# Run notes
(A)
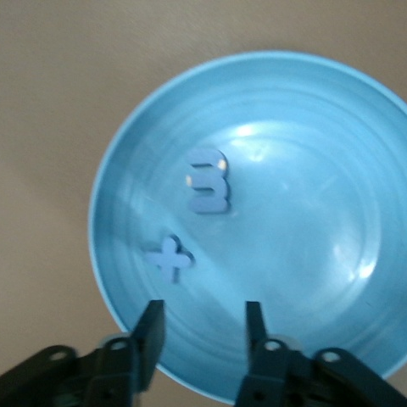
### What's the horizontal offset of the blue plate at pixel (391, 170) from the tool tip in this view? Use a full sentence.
The left-right offset of the blue plate at pixel (391, 170) with respect to the end effector is 4.0 inches to the right.

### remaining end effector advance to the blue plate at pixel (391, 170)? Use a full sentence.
The blue plate at pixel (391, 170) lies ahead of the gripper tips, along the gripper axis, by 0.8 inches.

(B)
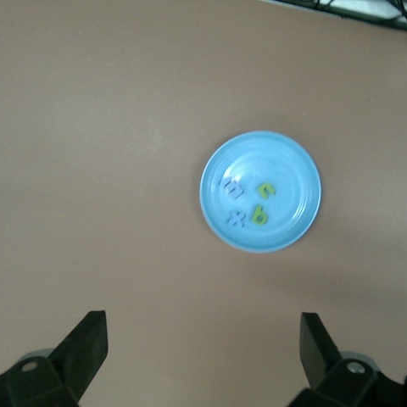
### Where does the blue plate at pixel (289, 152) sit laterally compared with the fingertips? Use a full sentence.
The off-center distance of the blue plate at pixel (289, 152) from the gripper centerline is 4.7 inches to the right.

